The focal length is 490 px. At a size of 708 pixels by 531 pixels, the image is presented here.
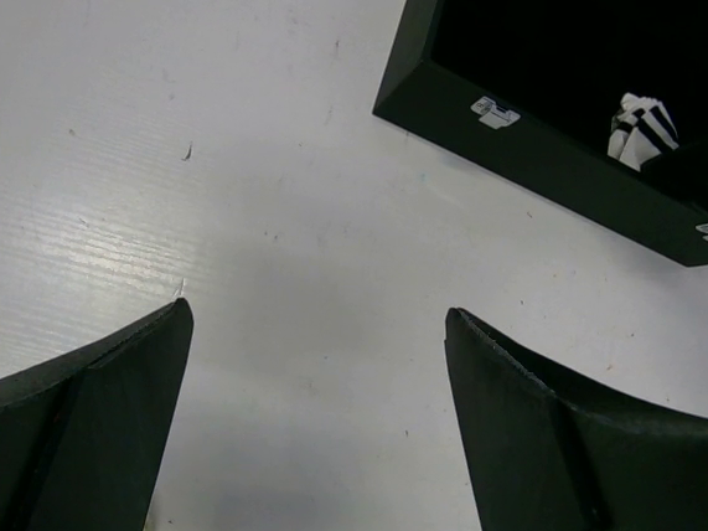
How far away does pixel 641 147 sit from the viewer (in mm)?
386

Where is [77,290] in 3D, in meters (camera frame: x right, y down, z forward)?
(-0.163, 0.015, 0.278)

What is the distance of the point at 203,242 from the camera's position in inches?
12.19

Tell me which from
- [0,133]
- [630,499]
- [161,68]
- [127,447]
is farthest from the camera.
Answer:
[161,68]

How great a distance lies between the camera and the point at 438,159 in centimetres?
38.8

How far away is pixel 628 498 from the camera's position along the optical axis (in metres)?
0.06

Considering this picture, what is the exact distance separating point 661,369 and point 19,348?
0.50m

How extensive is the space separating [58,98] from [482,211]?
31.1 centimetres

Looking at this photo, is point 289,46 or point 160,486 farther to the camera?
point 289,46

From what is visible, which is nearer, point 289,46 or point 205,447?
point 205,447

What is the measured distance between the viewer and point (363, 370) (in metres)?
0.34

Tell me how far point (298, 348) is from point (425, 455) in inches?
4.77

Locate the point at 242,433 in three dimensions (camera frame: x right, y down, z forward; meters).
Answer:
(-0.070, 0.105, 0.302)

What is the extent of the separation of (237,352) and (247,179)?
0.380 ft

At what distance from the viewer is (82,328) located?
0.28 m

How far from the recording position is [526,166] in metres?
0.38

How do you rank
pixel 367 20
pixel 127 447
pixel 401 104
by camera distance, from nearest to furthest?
pixel 127 447 < pixel 401 104 < pixel 367 20

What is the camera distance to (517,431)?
0.09 m

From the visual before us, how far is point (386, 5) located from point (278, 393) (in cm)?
31.4

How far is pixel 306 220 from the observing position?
33.8cm

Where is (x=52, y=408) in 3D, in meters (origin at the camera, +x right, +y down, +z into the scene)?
(-0.049, 0.023, 0.077)

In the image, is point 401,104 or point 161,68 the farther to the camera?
point 401,104

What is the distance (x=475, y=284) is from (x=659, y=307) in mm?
203
